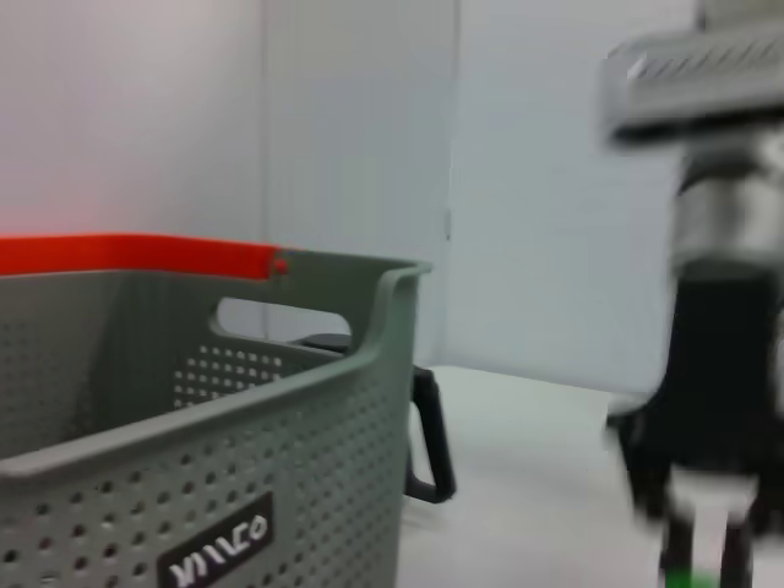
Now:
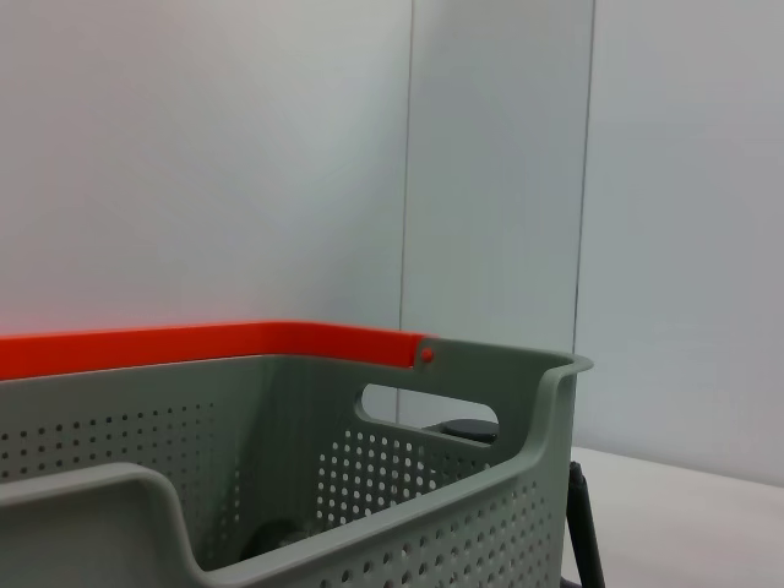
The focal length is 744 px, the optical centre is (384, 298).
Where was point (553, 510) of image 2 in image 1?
[395, 409]
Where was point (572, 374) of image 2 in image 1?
[413, 276]
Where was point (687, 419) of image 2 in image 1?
[548, 333]
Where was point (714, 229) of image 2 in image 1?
[575, 150]
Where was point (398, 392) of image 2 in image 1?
[263, 310]
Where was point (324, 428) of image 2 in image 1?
[178, 344]
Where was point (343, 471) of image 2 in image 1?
[200, 386]
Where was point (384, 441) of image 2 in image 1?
[240, 355]
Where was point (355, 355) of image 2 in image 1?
[209, 269]
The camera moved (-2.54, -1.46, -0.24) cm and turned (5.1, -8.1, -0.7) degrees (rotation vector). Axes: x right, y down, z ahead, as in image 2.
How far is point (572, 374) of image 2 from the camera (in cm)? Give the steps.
In image 1: (413, 276)
Lens distortion: small
Corrected for the turn = (413, 276) rotated by (-5.1, 8.1, 0.7) degrees = (520, 344)
Parallax in x = 520 − 572 = -52 px
Pixels from centre = 520 − 384 = 136 px
Depth = (focal length × move right − pixels from centre × move ahead) / parallax = (744 × (-2.54) − 136 × (-0.24)) / (-52) = (-1889.76 − (-32.64)) / (-52) = -1857.12 / (-52) = 35.7 cm
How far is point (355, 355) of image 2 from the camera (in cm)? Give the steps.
In image 1: (209, 269)
Lens distortion: small
Corrected for the turn = (209, 269) rotated by (-5.1, 8.1, 0.7) degrees = (317, 334)
Parallax in x = 317 − 355 = -38 px
Pixels from centre = 317 − 384 = -67 px
Depth = (focal length × move right − pixels from centre × move ahead) / parallax = (744 × (-2.54) − (-67) × (-0.24)) / (-38) = (-1889.76 − 16.08) / (-38) = -1905.84 / (-38) = 50.2 cm
